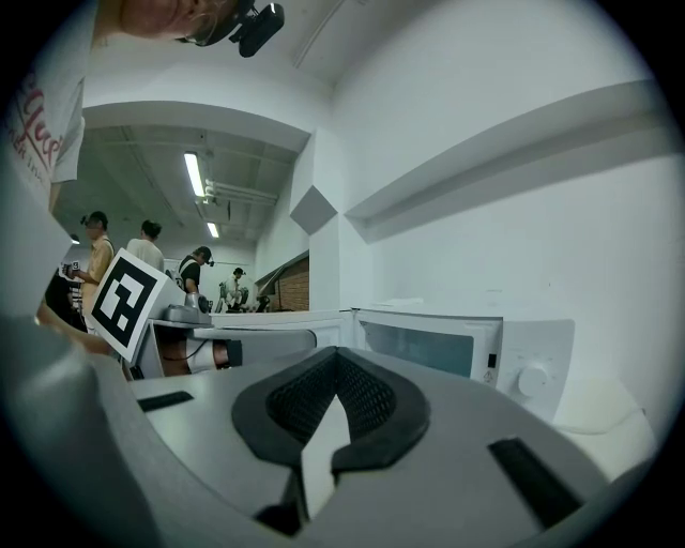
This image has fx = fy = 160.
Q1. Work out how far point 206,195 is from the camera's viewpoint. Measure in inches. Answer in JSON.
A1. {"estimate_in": 93.1}

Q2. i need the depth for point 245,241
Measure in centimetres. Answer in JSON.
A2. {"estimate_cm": 520.0}

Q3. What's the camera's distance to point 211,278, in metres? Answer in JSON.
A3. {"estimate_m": 4.431}

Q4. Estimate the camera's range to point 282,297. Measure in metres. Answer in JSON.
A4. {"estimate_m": 2.645}

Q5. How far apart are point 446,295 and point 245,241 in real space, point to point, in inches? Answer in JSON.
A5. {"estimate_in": 240.4}

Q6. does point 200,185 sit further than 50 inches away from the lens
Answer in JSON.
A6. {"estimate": true}

